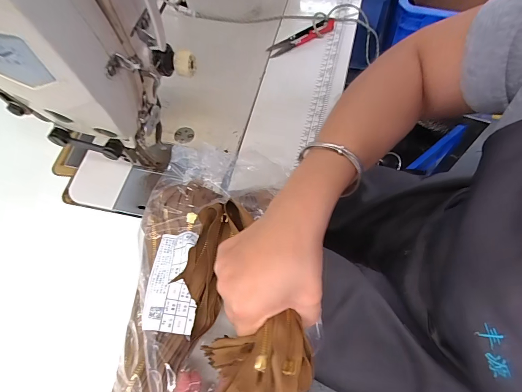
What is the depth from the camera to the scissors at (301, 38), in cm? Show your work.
Edge pixels: (269, 54), (335, 22)
Physical span parallel to the image plane ≈ 10.6 cm
Span in the image = √((335 − 269)² + (54 − 22)²) = 73 px
Focal length ≈ 300 px
Depth = focal length × physical span / span in the image = 300 × 10.6 / 73 = 43.6 cm
